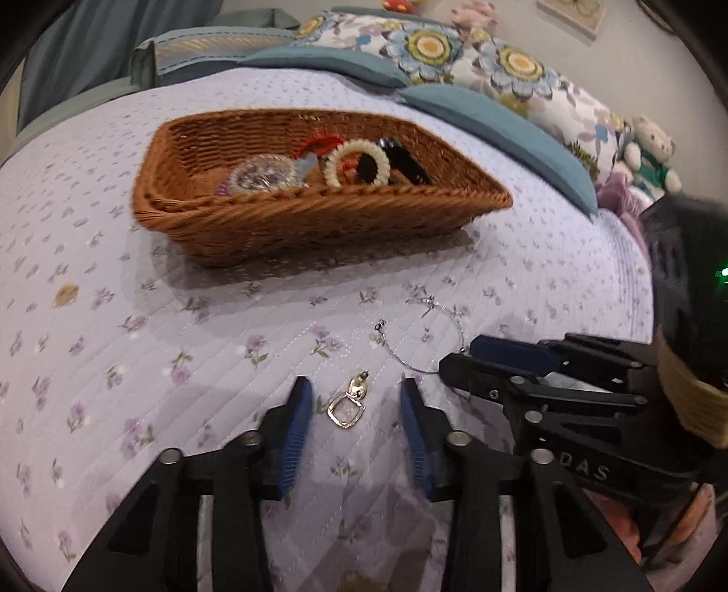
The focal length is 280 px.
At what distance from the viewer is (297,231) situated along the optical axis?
15.7cm

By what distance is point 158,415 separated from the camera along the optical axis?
96mm

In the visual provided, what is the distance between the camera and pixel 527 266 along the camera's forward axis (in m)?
0.258

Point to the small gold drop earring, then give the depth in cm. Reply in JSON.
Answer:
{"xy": [348, 405], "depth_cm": 12.7}

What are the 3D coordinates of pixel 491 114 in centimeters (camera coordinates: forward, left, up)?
(56.0, -36.1, 53.2)

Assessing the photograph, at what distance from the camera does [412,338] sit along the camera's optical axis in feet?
0.544

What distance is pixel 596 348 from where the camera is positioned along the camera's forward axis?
0.126 m

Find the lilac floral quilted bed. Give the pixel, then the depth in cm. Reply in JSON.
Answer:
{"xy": [137, 364], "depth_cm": 10.5}

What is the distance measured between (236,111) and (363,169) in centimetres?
14.1

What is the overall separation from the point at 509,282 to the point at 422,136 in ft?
0.644

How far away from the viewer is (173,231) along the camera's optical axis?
100 millimetres

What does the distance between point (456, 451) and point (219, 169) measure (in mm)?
281

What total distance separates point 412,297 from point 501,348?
0.069 m

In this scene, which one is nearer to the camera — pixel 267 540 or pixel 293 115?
pixel 267 540

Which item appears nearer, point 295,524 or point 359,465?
point 295,524

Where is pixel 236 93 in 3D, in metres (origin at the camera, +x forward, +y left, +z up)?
(0.448, 0.275, 0.493)

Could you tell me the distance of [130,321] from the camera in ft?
0.383

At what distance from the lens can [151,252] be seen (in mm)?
148
